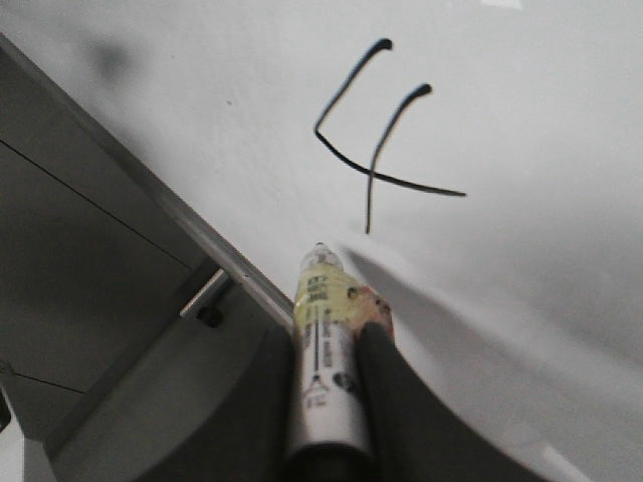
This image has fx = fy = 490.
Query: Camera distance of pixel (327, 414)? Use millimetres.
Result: About 84 millimetres
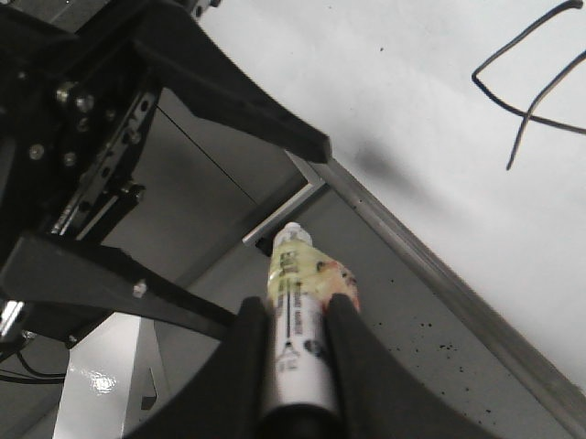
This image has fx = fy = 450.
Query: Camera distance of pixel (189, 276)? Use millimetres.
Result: About 1525 millimetres
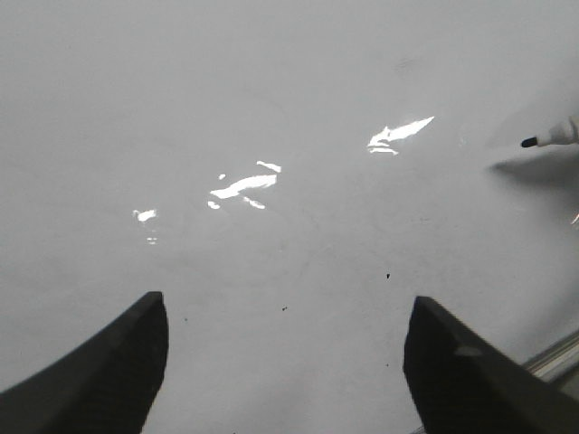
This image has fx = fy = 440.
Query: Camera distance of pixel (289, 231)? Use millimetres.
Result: About 214 millimetres
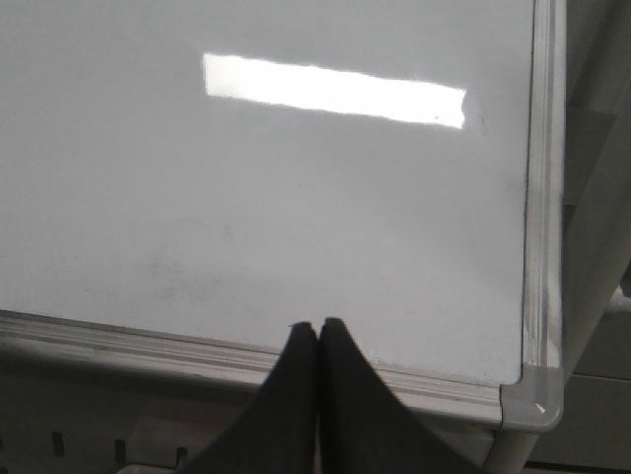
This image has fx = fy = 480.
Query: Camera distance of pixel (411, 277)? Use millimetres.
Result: About 246 millimetres
